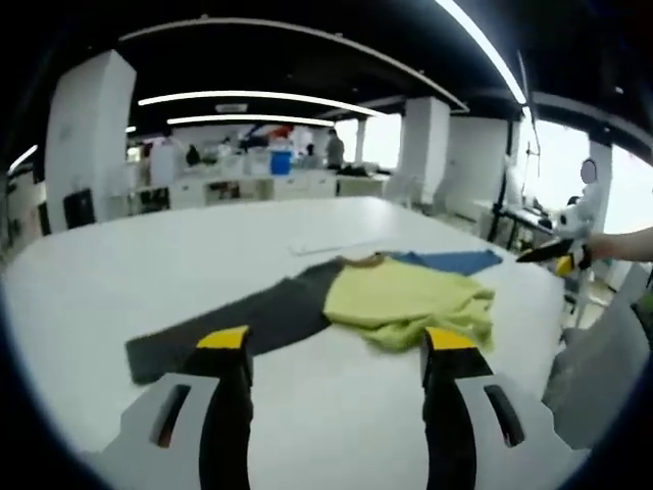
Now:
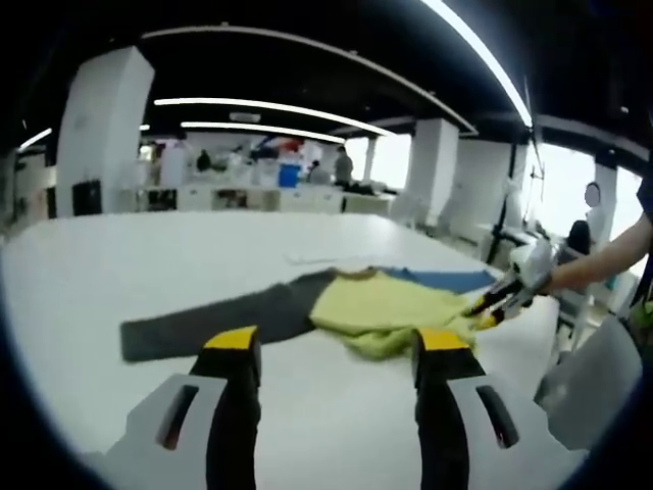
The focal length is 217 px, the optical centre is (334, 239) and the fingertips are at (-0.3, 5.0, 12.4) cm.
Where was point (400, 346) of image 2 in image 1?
[420, 336]
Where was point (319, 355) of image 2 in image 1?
[338, 353]
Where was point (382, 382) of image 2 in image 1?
[401, 375]
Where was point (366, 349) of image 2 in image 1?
[388, 342]
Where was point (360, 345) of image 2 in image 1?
[381, 338]
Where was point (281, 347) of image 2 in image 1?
[297, 348]
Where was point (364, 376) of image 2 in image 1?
[383, 369]
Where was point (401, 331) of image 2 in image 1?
[421, 320]
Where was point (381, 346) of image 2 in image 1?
[402, 337]
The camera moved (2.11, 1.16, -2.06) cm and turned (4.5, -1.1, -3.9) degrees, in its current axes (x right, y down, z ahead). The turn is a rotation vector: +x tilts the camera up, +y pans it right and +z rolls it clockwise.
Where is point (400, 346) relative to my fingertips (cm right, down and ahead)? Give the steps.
Same point in image 1: (420, 336)
Lens distortion: too large to triangulate
Estimated depth ≈ 28.1 cm
Right of the camera ≈ 9.7 cm
Down from the camera ≈ 15.8 cm
Offset = (right, down, depth) − fingertips = (9.7, 15.8, 28.1) − (-0.3, 5.0, 12.4) = (10.0, 10.8, 15.7) cm
Would the fingertips close on that exact spot? no
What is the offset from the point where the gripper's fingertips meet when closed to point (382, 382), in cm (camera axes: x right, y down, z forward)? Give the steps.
Same point in image 1: (401, 375)
Lens distortion: too large to triangulate
Estimated depth ≈ 22.9 cm
Right of the camera ≈ 6.0 cm
Down from the camera ≈ 18.3 cm
Offset = (right, down, depth) − fingertips = (6.0, 18.3, 22.9) − (-0.3, 5.0, 12.4) = (6.3, 13.3, 10.5) cm
Would the fingertips close on that exact spot? no
